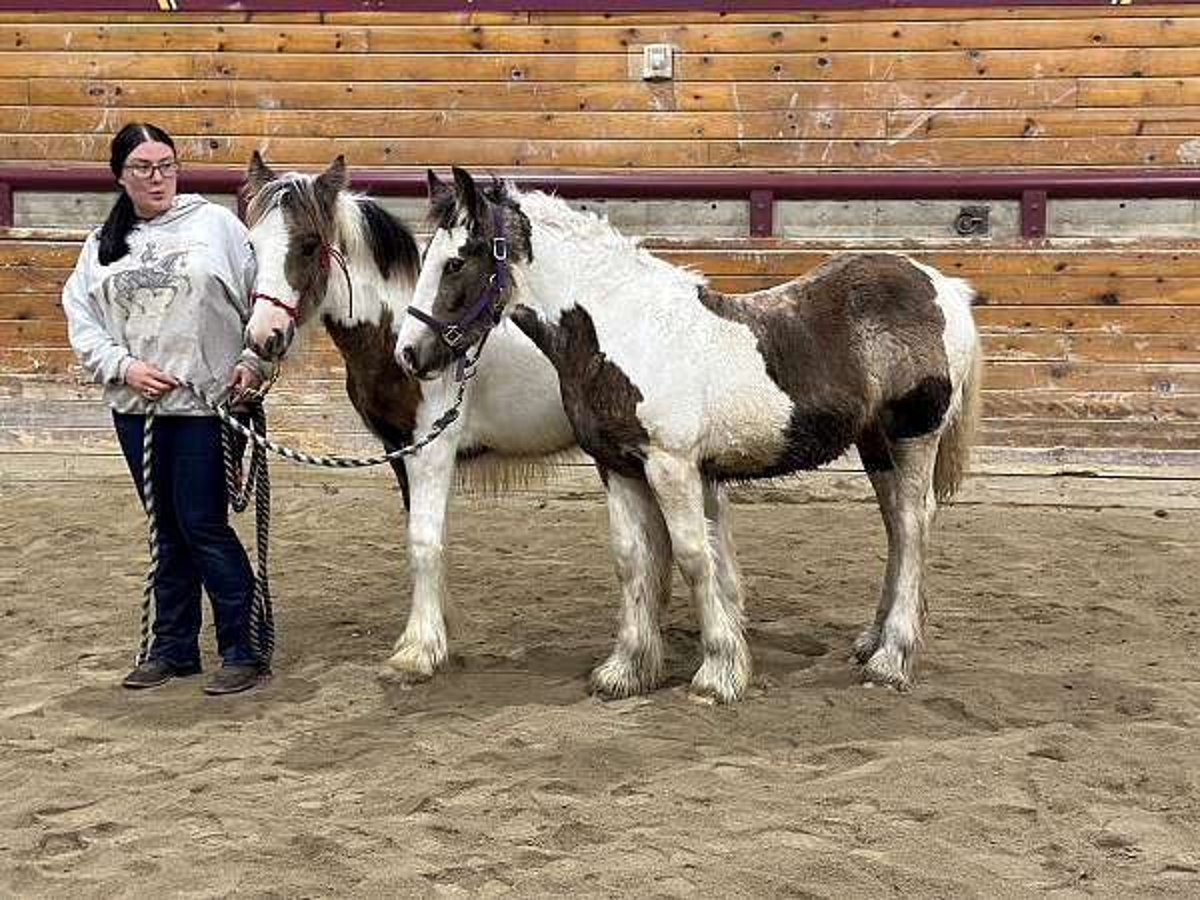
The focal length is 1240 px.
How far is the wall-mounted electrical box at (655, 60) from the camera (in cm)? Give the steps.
Opposite edges: (657, 43), (657, 82)
Actual size: about 23.2 cm
Apparent size = 82 - 43 = 39 px
Depth = focal length * actual size / apparent size = 1240 * 23.2 / 39 = 737.6 cm
